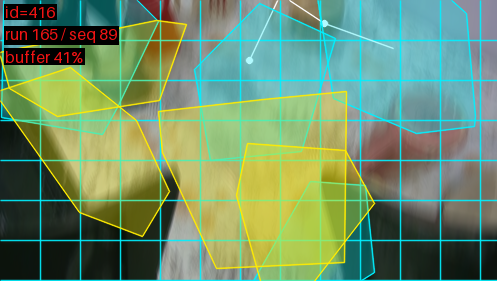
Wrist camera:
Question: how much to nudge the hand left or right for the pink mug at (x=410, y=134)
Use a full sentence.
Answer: The off-center distance of the pink mug at (x=410, y=134) from the gripper centerline is 173 mm right.

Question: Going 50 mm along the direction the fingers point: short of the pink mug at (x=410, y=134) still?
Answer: yes

